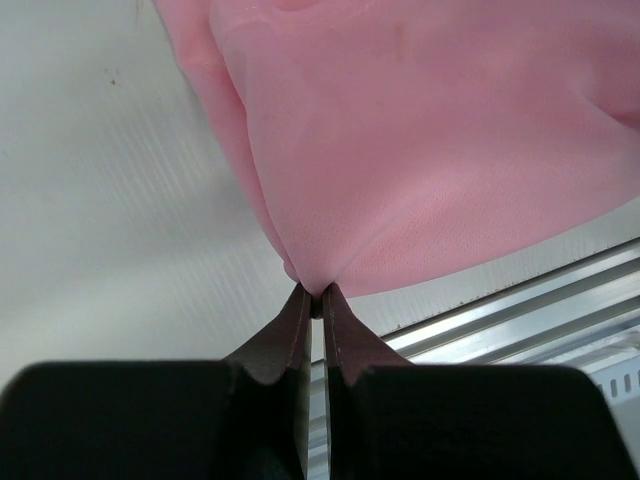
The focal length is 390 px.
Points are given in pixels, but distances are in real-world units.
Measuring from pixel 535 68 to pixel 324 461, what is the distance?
28.4cm

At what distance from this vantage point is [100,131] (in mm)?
208

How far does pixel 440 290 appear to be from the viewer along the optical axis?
25.6 cm

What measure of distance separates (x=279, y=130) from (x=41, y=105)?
12.8cm

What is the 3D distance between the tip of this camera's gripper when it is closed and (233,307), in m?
0.113

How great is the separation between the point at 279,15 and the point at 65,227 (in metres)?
0.165

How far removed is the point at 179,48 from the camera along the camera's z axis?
0.192 meters

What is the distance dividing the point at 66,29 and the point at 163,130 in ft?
0.207

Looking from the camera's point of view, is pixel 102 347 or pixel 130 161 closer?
pixel 130 161

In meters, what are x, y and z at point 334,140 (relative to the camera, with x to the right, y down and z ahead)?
(0.006, -0.051, 0.189)

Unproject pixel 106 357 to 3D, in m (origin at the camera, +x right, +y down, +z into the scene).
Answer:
(-0.139, 0.072, 0.251)

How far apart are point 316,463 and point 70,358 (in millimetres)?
185

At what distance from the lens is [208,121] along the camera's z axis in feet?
0.690

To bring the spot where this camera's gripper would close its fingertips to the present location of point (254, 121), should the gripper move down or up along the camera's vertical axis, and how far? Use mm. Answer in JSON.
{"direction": "up", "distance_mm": 75}

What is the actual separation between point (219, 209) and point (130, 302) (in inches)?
3.23

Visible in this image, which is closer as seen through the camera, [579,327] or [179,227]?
[179,227]

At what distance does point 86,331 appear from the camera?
24.4 centimetres

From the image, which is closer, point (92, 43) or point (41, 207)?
point (92, 43)

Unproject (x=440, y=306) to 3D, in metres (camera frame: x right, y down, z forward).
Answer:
(0.079, 0.040, 0.260)

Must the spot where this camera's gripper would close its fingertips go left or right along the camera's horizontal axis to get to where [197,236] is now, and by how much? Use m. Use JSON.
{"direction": "left", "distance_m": 0.071}

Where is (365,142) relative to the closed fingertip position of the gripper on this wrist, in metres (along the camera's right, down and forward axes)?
(0.023, -0.067, 0.039)

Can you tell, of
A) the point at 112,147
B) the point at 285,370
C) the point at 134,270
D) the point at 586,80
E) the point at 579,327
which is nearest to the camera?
the point at 285,370

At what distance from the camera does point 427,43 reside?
0.630 ft

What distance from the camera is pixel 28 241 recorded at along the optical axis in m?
0.223

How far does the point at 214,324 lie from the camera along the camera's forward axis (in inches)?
9.82

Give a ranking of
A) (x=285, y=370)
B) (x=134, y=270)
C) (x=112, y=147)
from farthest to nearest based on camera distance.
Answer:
(x=134, y=270) > (x=112, y=147) > (x=285, y=370)

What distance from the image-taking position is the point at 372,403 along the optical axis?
0.112 ft
